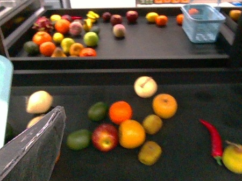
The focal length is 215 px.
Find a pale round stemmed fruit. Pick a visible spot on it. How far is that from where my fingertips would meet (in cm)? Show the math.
Where the fingertips would meet: at (154, 115), depth: about 10.0 cm
Pale round stemmed fruit: at (145, 87), depth: about 90.5 cm
Forward = object depth - fingertip depth = 90.5 - 10.0 = 80.5 cm
Right of the fingertips: about 2.7 cm
Down from the fingertips: about 6.3 cm
Distance = sqrt(forward^2 + right^2 + down^2) = sqrt(80.5^2 + 2.7^2 + 6.3^2) = 80.8 cm
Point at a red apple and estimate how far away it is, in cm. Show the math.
Pixel: (105, 137)
Edges: (105, 123), (105, 151)
Apparent size = 151 - 123 = 28 px
True size: about 8.6 cm
Depth = focal length * true size / apparent size = 215 * 8.6 / 28 = 66.0 cm
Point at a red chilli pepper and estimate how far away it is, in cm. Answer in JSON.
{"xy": [215, 140], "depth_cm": 70.6}
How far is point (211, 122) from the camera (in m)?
0.807
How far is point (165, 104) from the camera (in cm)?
80.9
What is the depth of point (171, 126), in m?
0.788
